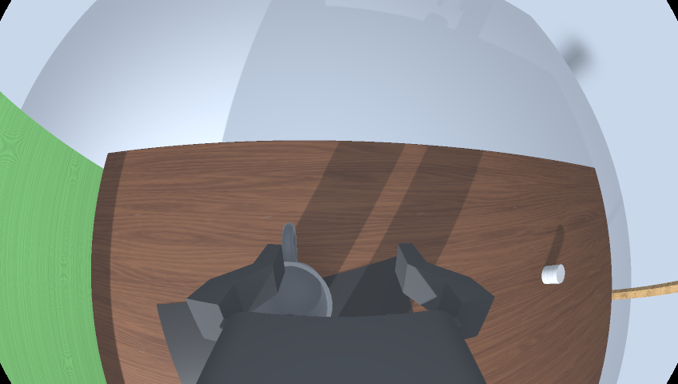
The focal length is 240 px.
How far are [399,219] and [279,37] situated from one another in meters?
1.682

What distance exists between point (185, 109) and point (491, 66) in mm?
2518

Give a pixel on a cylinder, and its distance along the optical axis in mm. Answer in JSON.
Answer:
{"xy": [553, 274], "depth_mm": 270}

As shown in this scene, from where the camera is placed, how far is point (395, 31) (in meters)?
1.596

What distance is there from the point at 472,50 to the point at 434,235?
2287 mm

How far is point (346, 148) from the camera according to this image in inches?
12.31

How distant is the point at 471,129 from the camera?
4.527ft

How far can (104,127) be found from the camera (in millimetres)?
1043

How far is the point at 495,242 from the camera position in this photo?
0.991 feet

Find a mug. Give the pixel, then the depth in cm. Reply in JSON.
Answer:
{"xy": [298, 286], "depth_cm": 25.0}

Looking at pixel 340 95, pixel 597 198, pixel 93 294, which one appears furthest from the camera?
pixel 340 95

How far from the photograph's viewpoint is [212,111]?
117.2 cm

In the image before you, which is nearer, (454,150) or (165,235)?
(165,235)

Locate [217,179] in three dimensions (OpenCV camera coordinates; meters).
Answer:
(-0.157, -0.016, 0.277)

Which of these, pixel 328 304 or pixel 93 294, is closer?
pixel 328 304

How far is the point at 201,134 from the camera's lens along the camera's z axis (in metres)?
1.124

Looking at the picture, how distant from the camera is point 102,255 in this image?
0.216 metres

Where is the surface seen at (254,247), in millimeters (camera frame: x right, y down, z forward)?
(-99, 65, 260)

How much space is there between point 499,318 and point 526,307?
2.83 inches
